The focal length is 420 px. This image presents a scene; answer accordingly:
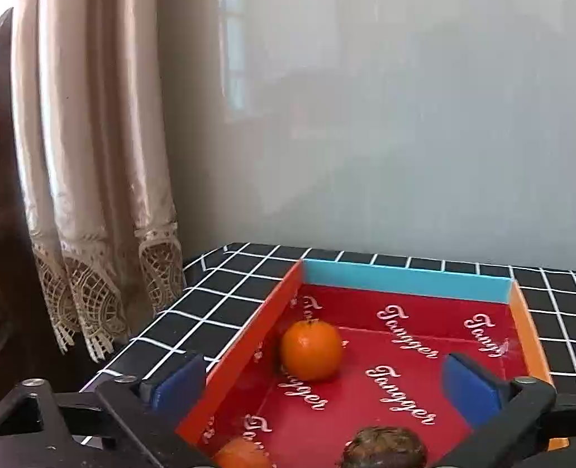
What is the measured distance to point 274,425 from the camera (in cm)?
23.0

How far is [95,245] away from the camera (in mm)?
475

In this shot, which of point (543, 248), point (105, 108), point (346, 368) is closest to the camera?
point (346, 368)

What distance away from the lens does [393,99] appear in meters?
0.448

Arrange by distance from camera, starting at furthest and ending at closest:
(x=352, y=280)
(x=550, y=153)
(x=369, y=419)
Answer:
(x=550, y=153) > (x=352, y=280) > (x=369, y=419)

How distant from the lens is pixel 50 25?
381 millimetres

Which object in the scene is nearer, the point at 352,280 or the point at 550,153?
the point at 352,280

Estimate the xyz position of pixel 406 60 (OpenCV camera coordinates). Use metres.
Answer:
(0.130, -0.197, 0.428)

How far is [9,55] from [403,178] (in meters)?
0.583

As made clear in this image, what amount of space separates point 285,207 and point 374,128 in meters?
0.151

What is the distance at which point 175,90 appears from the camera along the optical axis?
21.11 inches

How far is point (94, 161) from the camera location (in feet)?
1.528

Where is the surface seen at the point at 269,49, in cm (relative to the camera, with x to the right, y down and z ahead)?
(-2.7, -22.6, 47.8)

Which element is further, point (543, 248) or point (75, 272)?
point (75, 272)

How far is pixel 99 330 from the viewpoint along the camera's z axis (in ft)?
1.610

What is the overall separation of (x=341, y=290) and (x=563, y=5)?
401mm

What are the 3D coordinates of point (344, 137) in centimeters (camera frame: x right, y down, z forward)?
(6.6, -11.5, 48.1)

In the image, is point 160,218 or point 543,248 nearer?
point 543,248

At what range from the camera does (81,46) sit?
0.412m

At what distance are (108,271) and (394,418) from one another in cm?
39.9

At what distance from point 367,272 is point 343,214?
209 millimetres

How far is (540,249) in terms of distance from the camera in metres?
0.434

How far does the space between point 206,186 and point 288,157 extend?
0.420ft
